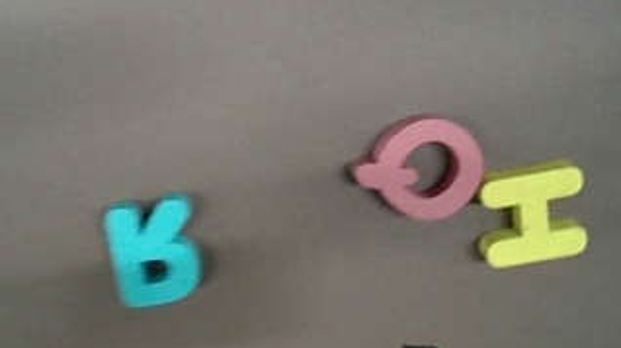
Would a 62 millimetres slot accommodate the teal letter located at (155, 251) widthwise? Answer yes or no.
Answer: yes
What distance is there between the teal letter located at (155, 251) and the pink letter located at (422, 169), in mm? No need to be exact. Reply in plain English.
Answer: Looks like 88 millimetres.
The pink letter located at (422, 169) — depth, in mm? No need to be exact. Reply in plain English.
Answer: 238 millimetres or so.
